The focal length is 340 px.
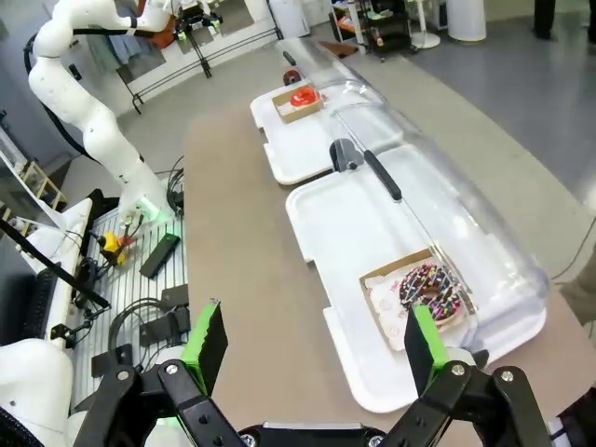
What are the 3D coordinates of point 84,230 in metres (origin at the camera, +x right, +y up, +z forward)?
(-0.821, 0.002, 1.122)

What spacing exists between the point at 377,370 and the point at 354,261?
192mm

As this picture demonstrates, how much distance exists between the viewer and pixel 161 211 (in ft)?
3.437

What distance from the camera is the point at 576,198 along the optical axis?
135.7 centimetres

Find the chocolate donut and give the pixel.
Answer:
(430, 289)

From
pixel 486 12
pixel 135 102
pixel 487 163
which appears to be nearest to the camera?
pixel 487 163

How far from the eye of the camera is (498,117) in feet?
6.173

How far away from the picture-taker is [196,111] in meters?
3.014

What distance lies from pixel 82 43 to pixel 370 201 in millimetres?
4082

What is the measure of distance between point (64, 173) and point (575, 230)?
518.8 centimetres

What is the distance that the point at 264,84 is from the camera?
293.0cm

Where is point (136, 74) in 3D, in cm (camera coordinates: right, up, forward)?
(-196.1, 188.1, 348.0)

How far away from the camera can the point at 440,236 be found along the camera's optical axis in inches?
13.57

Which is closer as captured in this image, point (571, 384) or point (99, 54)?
point (571, 384)

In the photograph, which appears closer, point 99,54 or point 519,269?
point 519,269

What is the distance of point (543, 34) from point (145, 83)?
4523mm

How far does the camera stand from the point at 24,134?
3473 mm

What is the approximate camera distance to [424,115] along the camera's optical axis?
6.848 feet
